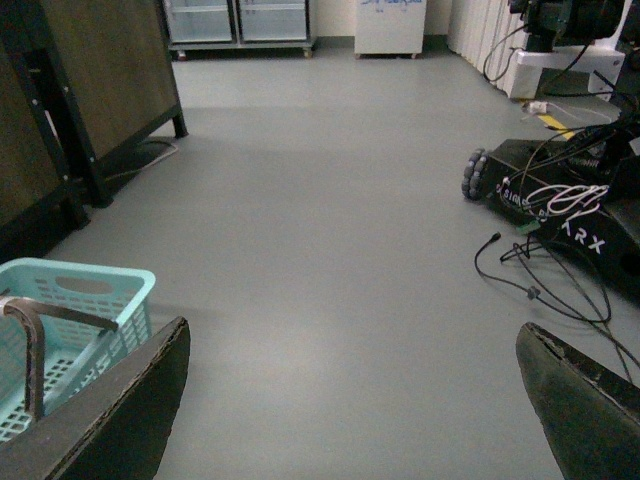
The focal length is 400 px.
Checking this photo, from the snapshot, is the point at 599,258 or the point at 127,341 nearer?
the point at 127,341

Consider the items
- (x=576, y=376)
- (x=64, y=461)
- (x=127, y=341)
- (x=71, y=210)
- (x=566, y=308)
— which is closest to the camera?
(x=64, y=461)

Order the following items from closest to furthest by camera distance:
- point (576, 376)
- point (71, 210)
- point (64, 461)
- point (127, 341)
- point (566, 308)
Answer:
point (64, 461) < point (576, 376) < point (127, 341) < point (566, 308) < point (71, 210)

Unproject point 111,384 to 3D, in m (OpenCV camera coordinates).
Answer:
(-0.038, 0.026, 0.073)

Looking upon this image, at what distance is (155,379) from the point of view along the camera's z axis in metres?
0.080

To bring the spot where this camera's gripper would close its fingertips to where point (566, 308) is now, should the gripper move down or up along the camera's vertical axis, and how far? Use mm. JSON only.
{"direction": "down", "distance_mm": 109}

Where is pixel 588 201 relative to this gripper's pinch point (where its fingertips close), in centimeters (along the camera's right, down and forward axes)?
(57.0, -11.6, 75.0)

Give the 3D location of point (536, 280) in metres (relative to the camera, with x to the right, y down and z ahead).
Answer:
(0.487, 0.081, 0.892)

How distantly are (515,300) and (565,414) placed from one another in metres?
0.848

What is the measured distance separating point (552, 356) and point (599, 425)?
0.016 m

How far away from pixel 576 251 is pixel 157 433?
101.9 centimetres

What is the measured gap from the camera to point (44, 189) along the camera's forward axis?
1.006 meters

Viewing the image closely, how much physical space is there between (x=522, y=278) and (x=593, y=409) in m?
0.924

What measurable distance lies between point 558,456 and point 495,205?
1142 millimetres

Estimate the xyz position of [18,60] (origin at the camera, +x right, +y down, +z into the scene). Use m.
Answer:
(-0.705, -0.431, 0.923)

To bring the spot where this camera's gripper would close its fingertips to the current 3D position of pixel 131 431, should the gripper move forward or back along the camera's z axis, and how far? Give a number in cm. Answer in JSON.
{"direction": "back", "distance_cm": 2.7}

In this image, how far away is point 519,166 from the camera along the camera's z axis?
1.009 m

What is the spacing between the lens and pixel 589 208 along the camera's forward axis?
0.845 meters

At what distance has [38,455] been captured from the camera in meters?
0.059

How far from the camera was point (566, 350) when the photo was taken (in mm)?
85

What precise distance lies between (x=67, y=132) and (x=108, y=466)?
1.266m

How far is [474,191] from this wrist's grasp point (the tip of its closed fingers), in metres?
1.168

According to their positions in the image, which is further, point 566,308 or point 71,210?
point 71,210

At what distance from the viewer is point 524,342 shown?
0.097 m

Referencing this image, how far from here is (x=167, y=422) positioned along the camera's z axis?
8.7 centimetres

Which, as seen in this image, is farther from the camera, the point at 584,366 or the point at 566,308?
the point at 566,308

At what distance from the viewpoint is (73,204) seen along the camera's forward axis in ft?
3.649
